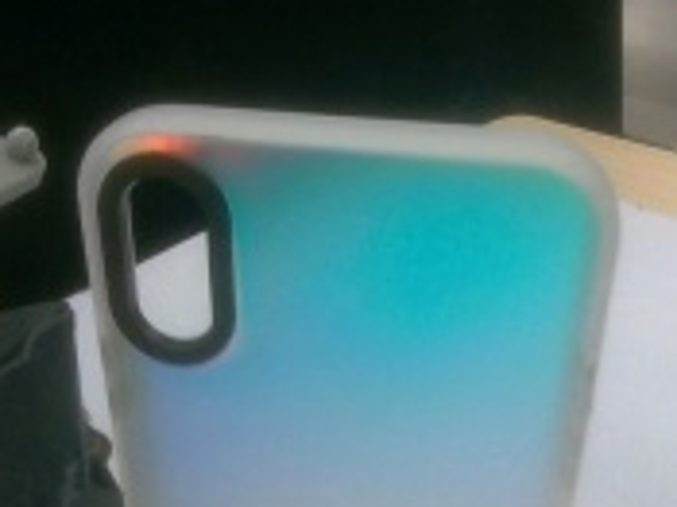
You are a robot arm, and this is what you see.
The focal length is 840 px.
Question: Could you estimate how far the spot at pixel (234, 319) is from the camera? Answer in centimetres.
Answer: Depth: 12.2 centimetres.

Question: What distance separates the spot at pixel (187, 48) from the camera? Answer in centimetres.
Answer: 122.2 centimetres or so.

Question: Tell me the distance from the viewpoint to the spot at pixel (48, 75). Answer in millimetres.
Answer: I'd say 1089 millimetres.

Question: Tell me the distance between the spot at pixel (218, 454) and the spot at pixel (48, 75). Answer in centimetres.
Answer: Just about 104.8 centimetres.

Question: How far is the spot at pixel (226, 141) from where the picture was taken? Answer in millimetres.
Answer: I'd say 110 millimetres.

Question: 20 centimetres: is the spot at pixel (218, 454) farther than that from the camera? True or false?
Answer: false

